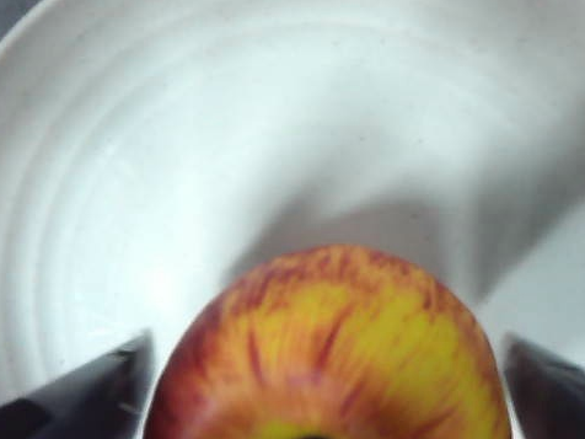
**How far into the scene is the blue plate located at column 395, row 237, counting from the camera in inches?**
No blue plate in this image

**If I'm looking through this camera, how far away is the apple located at column 328, row 397 in inches?**
3.3 in

